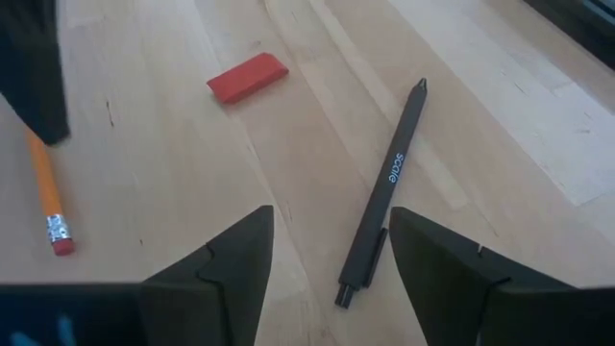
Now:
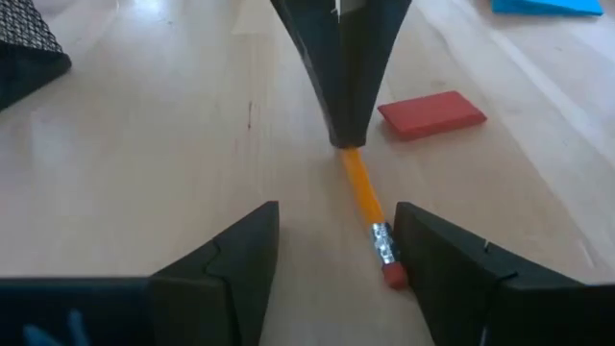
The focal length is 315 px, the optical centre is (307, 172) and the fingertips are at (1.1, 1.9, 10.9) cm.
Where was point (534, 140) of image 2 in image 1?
[322, 81]
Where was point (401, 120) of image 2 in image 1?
[224, 91]
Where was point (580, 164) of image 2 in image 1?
[353, 99]
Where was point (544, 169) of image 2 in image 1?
[329, 110]
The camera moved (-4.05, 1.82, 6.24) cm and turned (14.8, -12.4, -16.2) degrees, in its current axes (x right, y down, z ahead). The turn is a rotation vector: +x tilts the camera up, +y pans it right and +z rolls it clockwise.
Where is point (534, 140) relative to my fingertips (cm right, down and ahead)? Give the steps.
Match in image 1: (322, 81)
Lens distortion: small
Without the rotation = (322, 81) rotated by (-14.8, 12.4, 16.2) degrees = (404, 180)
Shift in x = 404 - 534 = -130 px
Pixels from centre = 404 - 307 = 97 px
Depth = (focal length · move right - pixels from centre · move ahead) / shift = (315 · (-4.05) - 97 · 6.24) / (-130) = (-1275.75 - 605.28) / (-130) = -1881.03 / (-130) = 14.5 cm
Right of the camera ≈ 10.6 cm
Down from the camera ≈ -1.5 cm
From the fingertips = (right, down, depth) - fingertips = (10.6, -1.5, 14.5) - (1.1, 1.9, 10.9) = (9.5, -3.4, 3.6) cm
Between the fingers? no
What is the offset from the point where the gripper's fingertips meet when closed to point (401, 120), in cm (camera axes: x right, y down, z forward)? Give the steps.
Match in image 1: (224, 91)
Lens distortion: small
Without the rotation = (224, 91) rotated by (-14.8, 12.4, 16.2) degrees = (308, 165)
Shift in x = 308 - 401 = -93 px
Pixels from centre = 308 - 307 = 1 px
Depth = (focal length · move right - pixels from centre · move ahead) / shift = (315 · (-4.05) - 1 · 6.24) / (-93) = (-1275.75 - 6.24) / (-93) = -1281.99 / (-93) = 13.8 cm
Right of the camera = (x - centre x) · depth / focal length = (401 - 307) · 13.8 / 315 = 4.1 cm
Down from the camera = (y - centre y) · depth / focal length = (120 - 172) · 13.8 / 315 = -2.3 cm
From the fingertips = (right, down, depth) - fingertips = (4.1, -2.3, 13.8) - (1.1, 1.9, 10.9) = (3.0, -4.2, 2.9) cm
Between the fingers? no
